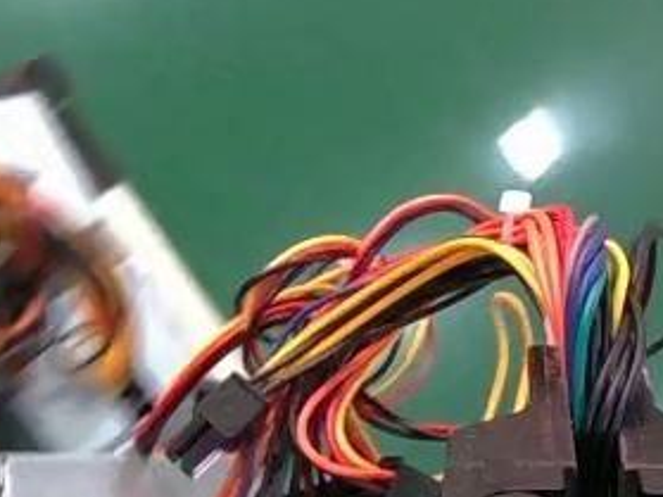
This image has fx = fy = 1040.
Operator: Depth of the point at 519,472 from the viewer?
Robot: 12.1 centimeters
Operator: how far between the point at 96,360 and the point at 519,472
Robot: 31.8 centimeters
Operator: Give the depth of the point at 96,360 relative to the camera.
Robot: 41.9 centimeters
